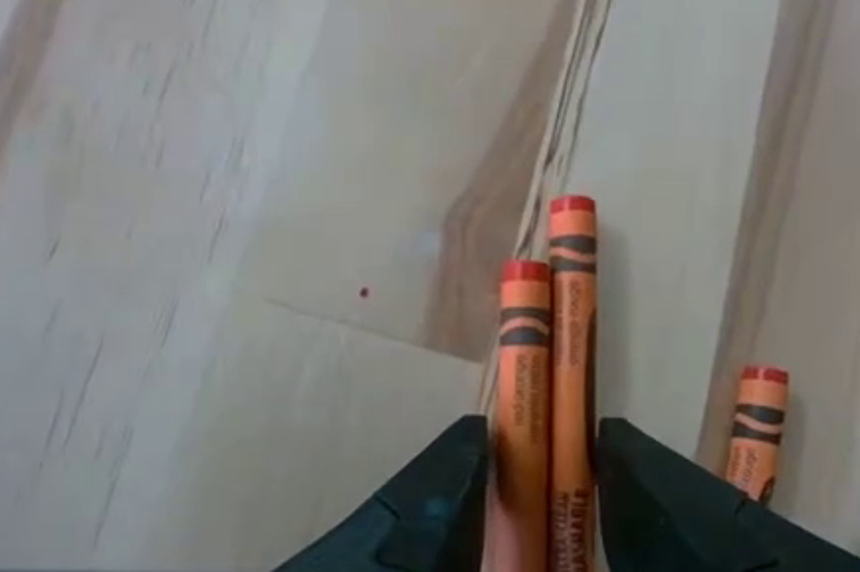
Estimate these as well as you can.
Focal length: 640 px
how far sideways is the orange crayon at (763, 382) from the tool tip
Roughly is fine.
0.04 m right
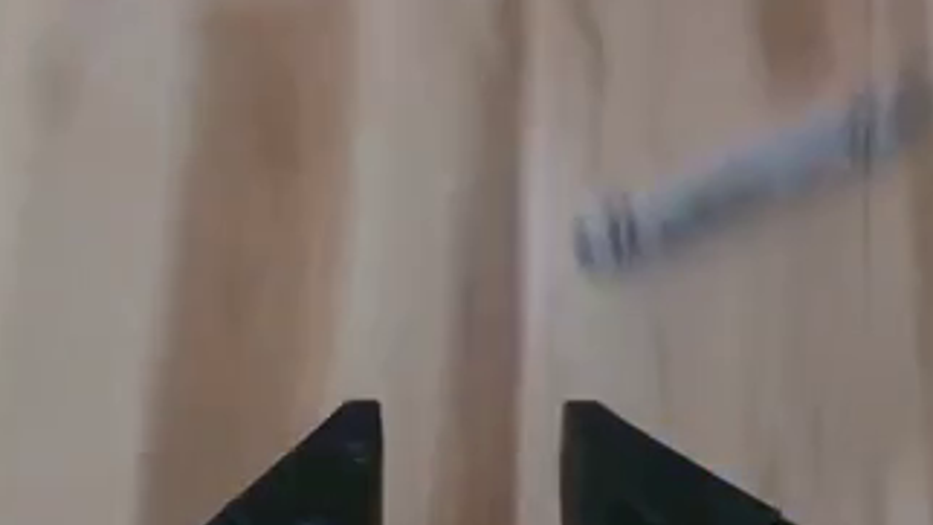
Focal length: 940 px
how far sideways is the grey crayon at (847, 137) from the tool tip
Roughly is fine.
0.10 m right
